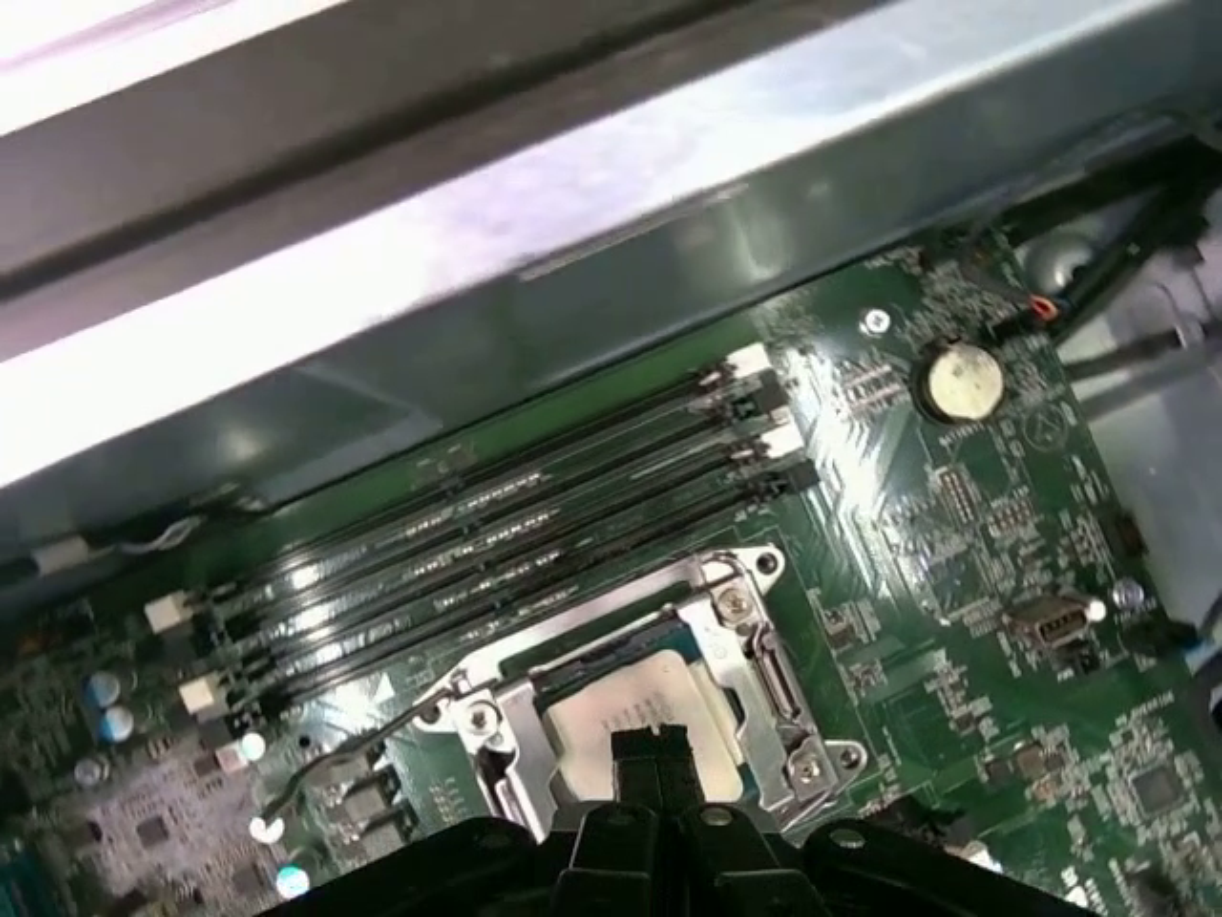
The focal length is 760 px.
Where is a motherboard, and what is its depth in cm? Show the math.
Pixel: (825, 535)
Edges: (113, 581), (1150, 581)
Apparent size = 1150 - 113 = 1037 px
Actual size ≈ 27.2 cm
Depth = focal length · actual size / apparent size = 760 · 27.2 / 1037 = 19.9 cm
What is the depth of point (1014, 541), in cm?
20.2
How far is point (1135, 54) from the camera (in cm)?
11.8
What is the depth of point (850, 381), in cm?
20.0
